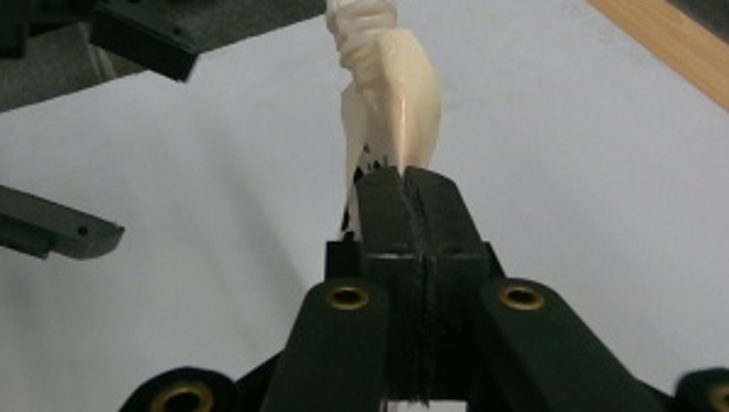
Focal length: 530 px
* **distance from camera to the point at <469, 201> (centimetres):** 31
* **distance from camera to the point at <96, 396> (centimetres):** 25
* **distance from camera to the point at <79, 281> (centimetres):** 28
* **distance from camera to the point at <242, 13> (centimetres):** 138
